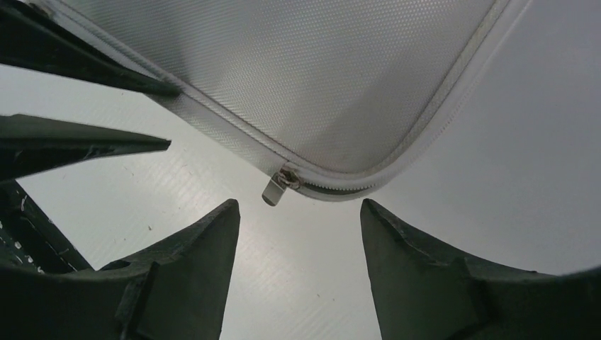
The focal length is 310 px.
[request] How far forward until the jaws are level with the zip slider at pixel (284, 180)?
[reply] ~10 mm
